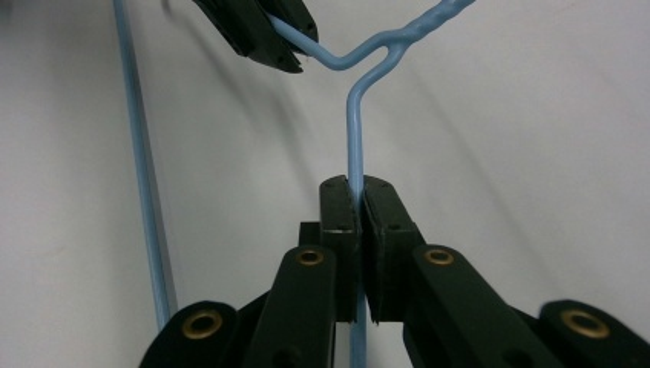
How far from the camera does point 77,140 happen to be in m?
0.150

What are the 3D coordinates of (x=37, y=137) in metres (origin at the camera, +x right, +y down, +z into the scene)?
(-0.130, -0.022, 0.150)

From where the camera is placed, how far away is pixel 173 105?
16.0cm

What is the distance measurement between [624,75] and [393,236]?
0.190 m

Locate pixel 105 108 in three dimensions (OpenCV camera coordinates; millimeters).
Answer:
(-105, -37, 158)

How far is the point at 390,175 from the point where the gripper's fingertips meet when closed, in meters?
0.042

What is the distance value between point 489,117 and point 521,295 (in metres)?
0.084

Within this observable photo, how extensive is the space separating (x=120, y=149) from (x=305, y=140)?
8.3cm

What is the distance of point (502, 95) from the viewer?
0.551 ft

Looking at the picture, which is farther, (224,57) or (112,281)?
(224,57)

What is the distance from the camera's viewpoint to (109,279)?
124mm

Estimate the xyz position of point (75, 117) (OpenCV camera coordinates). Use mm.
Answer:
(-116, -32, 155)

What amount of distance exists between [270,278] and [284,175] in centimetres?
4.4

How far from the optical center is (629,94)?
0.560ft

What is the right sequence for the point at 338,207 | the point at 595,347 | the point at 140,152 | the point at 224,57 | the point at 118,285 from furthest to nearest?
the point at 224,57
the point at 140,152
the point at 118,285
the point at 338,207
the point at 595,347

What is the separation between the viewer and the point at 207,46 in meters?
0.177

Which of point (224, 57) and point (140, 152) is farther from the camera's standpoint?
point (224, 57)

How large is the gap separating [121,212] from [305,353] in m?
0.119

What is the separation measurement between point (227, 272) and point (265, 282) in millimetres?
15

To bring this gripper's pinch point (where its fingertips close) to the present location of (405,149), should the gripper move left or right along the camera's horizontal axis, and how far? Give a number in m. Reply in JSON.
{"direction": "right", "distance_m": 0.029}

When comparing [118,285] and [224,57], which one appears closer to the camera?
[118,285]

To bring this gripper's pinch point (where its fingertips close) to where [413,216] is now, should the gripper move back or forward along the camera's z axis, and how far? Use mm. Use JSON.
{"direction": "forward", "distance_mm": 26}

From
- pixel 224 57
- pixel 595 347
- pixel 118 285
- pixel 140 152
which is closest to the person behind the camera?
pixel 595 347

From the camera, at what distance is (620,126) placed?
0.531ft

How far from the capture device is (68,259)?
12.7cm

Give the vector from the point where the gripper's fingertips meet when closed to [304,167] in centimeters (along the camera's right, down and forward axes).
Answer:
(-1.8, -1.6, 3.5)

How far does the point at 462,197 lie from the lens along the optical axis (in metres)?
0.143
